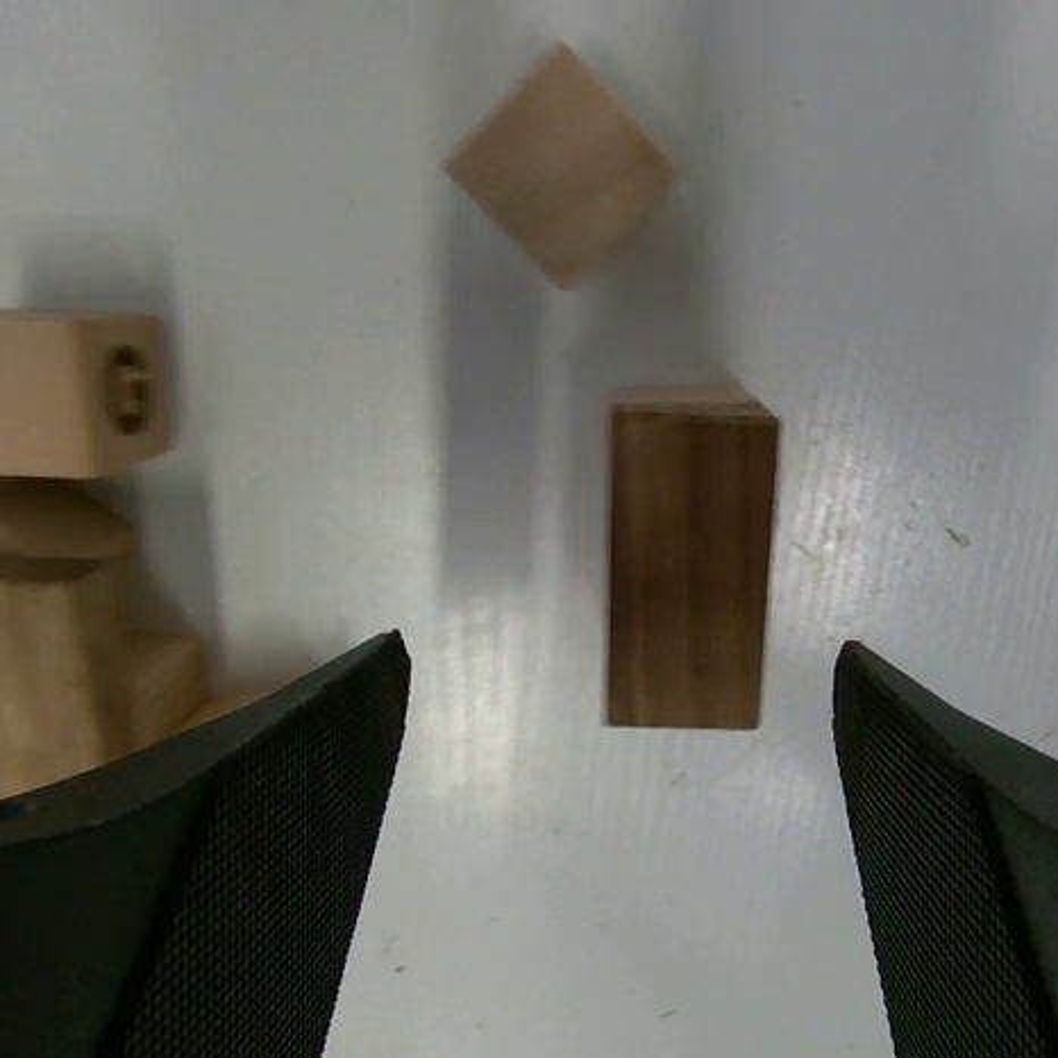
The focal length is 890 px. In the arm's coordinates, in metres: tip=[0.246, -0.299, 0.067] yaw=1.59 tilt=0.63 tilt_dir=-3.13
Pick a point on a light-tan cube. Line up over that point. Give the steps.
Light-tan cube: at (564, 164)
Spot straight below the gripper: (618, 627)
Offset right in the picture ≈ -0.010 m
Offset up in the picture ≈ 0.080 m
Picture right, in the arm's axes = (cos(yaw), sin(yaw)) = (cos(1.59), sin(1.59)) = (-0.019, 1.000)
Picture up, in the arm's axes = (-sin(yaw), cos(yaw)) = (-1.000, -0.019)
Move = offset right · picture right + offset up · picture up = -0.010 · (-0.019, 1.000) + 0.080 · (-1.000, -0.019) = (-0.080, -0.012) m
Goal = tip + move = (0.246, -0.299) + (-0.080, -0.012) = (0.166, -0.311) m
Length of the move = √((-0.080)² + (-0.012)²) = 0.081 m
Lined up before moving (within 0.02 m)? 0.081 ≥ 0.02, so no
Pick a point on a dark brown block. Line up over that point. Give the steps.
Dark brown block: at (693, 561)
Spot straight below the gripper: (618, 627)
Offset right in the picture ≈ 0.013 m
Offset up in the picture ≈ 0.013 m
Picture right, in the arm's axes = (cos(yaw), sin(yaw)) = (cos(1.59), sin(1.59)) = (-0.019, 1.000)
Picture up, in the arm's axes = (-sin(yaw), cos(yaw)) = (-1.000, -0.019)
Move = offset right · picture right + offset up · picture up = 0.013 · (-0.019, 1.000) + 0.013 · (-1.000, -0.019) = (-0.013, 0.013) m
Goal = tip + move = (0.246, -0.299) + (-0.013, 0.013) = (0.233, -0.286) m
Length of the move = √((-0.013)² + 0.013²) = 0.018 m
Lined up before moving (within 0.02 m)? 0.018 < 0.02, so yes
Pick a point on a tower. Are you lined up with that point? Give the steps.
Tower: at (28, 546)
Spot straight below the gripper: (618, 627)
Offset right in the picture ≈ -0.116 m
Offset up in the picture ≈ 0.011 m
Picture right, in the arm's axes = (cos(yaw), sin(yaw)) = (cos(1.59), sin(1.59)) = (-0.019, 1.000)
Picture up, in the arm's axes = (-sin(yaw), cos(yaw)) = (-1.000, -0.019)
Move = offset right · picture right + offset up · picture up = -0.116 · (-0.019, 1.000) + 0.011 · (-1.000, -0.019) = (-0.009, -0.116) m
Goal = tip + move = (0.246, -0.299) + (-0.009, -0.116) = (0.237, -0.415) m
Length of the move = √((-0.009)² + (-0.116)²) = 0.116 m
Lined up (within 0.02 m)? 0.116 ≥ 0.02, so no
